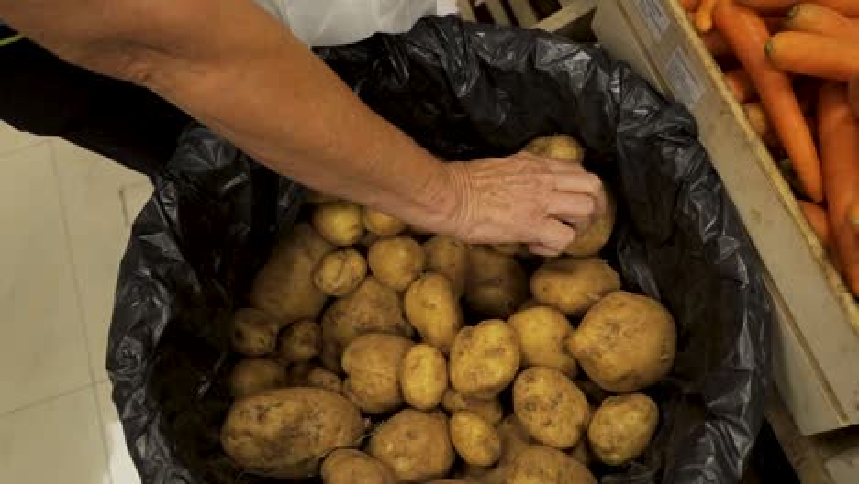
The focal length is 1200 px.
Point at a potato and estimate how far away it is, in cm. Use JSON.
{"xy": [289, 431], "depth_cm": 100.2}
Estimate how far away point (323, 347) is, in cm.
112.4
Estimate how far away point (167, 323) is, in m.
0.97
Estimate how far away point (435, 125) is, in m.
1.16
